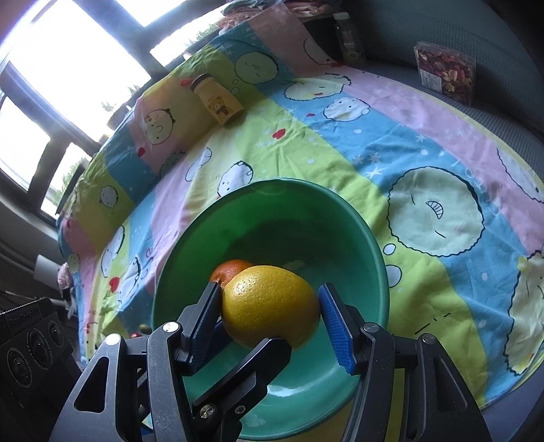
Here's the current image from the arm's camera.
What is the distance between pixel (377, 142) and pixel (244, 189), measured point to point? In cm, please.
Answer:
I get 19.2 cm.
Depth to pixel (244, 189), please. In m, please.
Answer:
That's 0.193 m.
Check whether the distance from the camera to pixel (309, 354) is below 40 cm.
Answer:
Yep.
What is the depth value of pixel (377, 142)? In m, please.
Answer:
It's roughly 0.237 m from the lens.
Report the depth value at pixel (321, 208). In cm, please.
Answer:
16.4 cm or so.
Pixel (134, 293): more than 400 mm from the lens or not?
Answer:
Nope.
